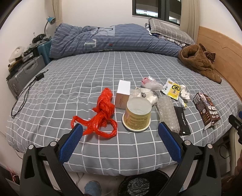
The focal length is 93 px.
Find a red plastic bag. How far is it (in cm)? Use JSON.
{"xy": [104, 114], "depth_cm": 24.7}
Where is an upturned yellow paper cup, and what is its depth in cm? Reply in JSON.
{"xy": [138, 115], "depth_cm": 21.3}
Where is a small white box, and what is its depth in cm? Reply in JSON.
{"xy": [123, 94], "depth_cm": 27.2}
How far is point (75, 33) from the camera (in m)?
0.724
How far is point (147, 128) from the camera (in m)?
0.256
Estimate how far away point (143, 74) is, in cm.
49.4
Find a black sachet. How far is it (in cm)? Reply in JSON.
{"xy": [182, 121], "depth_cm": 25.5}
